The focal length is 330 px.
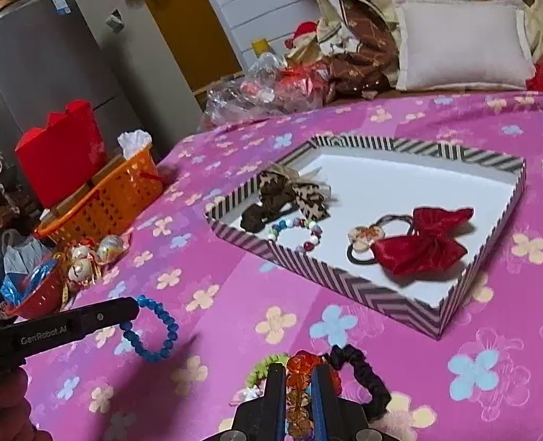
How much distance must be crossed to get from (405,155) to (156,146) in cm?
175.1

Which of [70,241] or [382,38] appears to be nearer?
[70,241]

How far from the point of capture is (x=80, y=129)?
60.4cm

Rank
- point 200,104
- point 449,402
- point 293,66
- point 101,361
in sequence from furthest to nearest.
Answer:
point 200,104 → point 293,66 → point 101,361 → point 449,402

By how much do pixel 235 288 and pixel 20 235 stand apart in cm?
130.6

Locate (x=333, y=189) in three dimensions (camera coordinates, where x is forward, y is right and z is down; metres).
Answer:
(0.424, 0.079, -0.041)

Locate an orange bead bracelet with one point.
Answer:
(302, 392)

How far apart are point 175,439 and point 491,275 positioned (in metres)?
0.289

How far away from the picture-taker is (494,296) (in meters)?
0.204

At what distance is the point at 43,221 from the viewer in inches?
23.79

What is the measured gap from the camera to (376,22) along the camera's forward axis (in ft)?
2.867

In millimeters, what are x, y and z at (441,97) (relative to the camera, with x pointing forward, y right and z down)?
(592, 340, -274)

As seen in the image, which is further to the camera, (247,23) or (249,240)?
(247,23)

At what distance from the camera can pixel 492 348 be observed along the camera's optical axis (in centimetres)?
17.2

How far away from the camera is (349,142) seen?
473 millimetres

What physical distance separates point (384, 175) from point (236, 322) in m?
0.261

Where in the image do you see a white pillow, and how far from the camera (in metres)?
(462, 41), 0.713 metres

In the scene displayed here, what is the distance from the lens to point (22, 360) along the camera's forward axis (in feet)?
0.436

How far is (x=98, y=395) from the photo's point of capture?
0.936ft

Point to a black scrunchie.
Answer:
(363,376)
